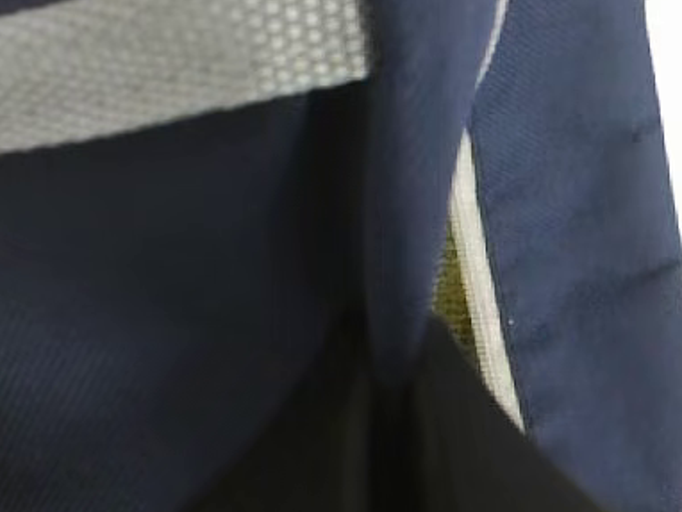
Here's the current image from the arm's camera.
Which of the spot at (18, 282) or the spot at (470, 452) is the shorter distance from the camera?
The spot at (470, 452).
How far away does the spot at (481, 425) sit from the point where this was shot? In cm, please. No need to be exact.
~9 cm.
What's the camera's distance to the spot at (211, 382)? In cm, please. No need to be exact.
~12 cm.
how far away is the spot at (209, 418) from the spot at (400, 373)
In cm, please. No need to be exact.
~3 cm.
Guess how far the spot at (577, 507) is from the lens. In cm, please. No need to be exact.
~8 cm.
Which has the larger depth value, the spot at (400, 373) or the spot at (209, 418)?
The spot at (209, 418).
